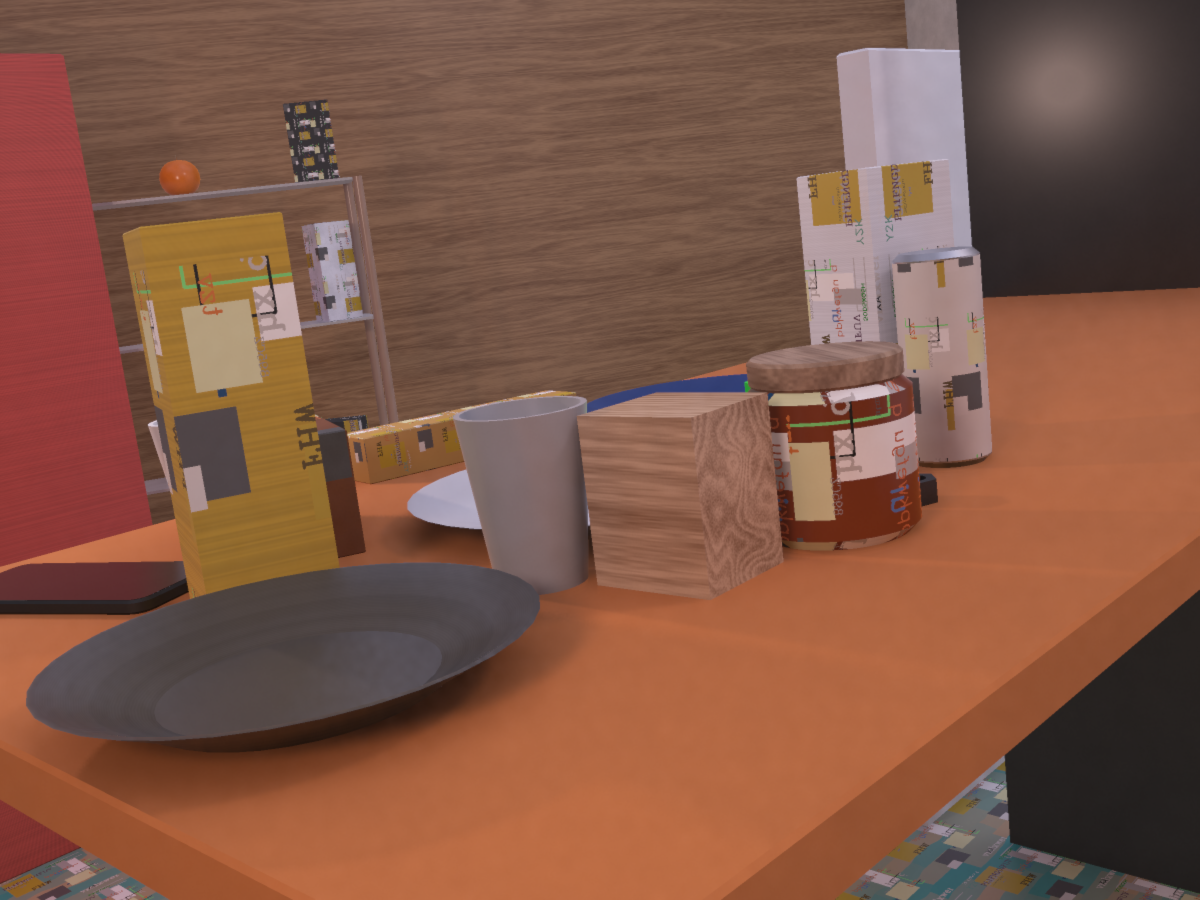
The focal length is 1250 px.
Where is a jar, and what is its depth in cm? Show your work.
Location: (841, 443)
Endpoints: (773, 452), (916, 438)
Span in pixels = √((916 - 773)² + (452 - 438)²) = 144 px
Real span ≈ 7.4 cm
Depth = focal length × real span / span in pixels = 1250 × 7.4 / 144 = 64.2 cm
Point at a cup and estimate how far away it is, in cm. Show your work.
Location: (529, 487)
Endpoints: (473, 496), (585, 495)
Span in pixels = √((585 - 473)² + (496 - 495)²) = 112 px
Real span ≈ 5.5 cm
Depth = focal length × real span / span in pixels = 1250 × 5.5 / 112 = 61.4 cm
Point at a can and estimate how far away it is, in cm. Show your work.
Location: (944, 353)
Endpoints: (935, 249), (950, 467)
Span in pixels = √((950 - 935)² + (467 - 249)²) = 219 px
Real span ≈ 13.5 cm
Depth = focal length × real span / span in pixels = 1250 × 13.5 / 219 = 77.1 cm
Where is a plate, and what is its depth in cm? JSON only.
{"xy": [284, 657], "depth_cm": 55.7}
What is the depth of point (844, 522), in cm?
62.4
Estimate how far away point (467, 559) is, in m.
0.703
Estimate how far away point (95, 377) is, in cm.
233.4
